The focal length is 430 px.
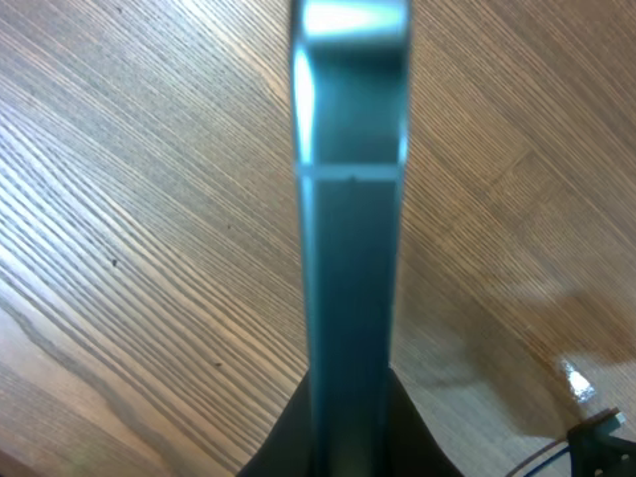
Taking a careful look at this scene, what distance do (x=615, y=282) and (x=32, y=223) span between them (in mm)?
424

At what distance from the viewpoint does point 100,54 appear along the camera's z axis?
280 millimetres

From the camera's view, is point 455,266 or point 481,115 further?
point 455,266

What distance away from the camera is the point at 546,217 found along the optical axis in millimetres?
301

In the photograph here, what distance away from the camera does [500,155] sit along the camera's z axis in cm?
29.2

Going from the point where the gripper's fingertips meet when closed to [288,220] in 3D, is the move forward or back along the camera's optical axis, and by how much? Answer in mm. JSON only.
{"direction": "forward", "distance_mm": 208}

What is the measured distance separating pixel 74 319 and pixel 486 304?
0.987 ft

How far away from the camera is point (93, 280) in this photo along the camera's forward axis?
0.313 m

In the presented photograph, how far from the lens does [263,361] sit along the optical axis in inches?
12.87

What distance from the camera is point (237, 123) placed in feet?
0.948

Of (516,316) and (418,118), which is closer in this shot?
(418,118)

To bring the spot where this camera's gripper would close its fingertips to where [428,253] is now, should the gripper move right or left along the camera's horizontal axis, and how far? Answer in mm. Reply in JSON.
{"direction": "right", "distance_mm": 74}

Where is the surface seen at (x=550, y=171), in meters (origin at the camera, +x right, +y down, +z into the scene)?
(0.167, -0.048, 0.294)

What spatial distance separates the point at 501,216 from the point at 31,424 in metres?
0.384

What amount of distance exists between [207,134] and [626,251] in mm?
317

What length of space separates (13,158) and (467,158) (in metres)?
0.301

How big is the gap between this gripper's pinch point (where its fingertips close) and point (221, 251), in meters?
0.227

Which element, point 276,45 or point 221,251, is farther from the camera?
point 221,251

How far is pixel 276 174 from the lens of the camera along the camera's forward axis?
296 mm

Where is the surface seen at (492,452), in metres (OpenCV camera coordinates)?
(0.145, 0.179, 0.345)

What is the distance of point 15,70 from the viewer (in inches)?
11.13

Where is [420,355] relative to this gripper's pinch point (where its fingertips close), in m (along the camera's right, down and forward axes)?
(0.072, 0.056, 0.230)

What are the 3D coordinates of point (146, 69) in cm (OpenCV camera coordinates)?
(-10.8, -10.7, 28.2)

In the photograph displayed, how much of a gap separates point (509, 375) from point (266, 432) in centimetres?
19.7

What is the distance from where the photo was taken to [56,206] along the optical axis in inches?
11.87
